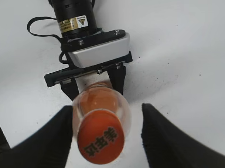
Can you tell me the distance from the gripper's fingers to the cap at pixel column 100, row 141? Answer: 19mm
